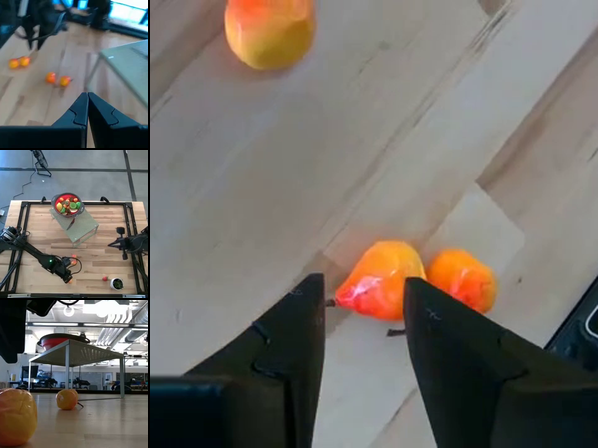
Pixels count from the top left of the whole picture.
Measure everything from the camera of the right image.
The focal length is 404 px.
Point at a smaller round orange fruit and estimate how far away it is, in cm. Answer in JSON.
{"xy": [461, 279], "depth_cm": 16.3}
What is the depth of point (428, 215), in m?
0.181
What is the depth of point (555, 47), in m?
0.186
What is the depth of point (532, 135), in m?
0.190
